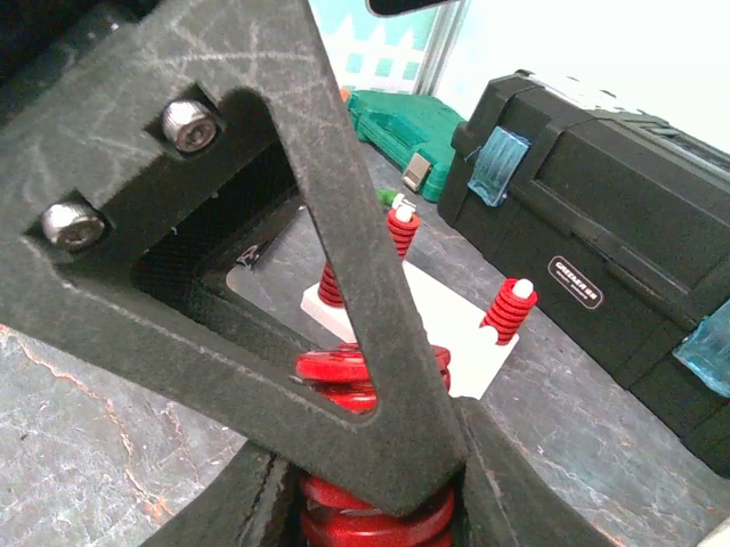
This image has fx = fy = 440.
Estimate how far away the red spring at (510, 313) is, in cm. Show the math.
True span ~ 2.7 cm
Edge pixels: (493, 302), (522, 322)
Apparent span = sqrt((522 - 493)**2 + (322 - 302)**2) = 35 px
Depth = focal length * true span / apparent span = 440 * 2.7 / 35 = 33.9 cm
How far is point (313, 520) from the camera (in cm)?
7.7
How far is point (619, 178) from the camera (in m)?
0.360
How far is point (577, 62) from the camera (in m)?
0.580
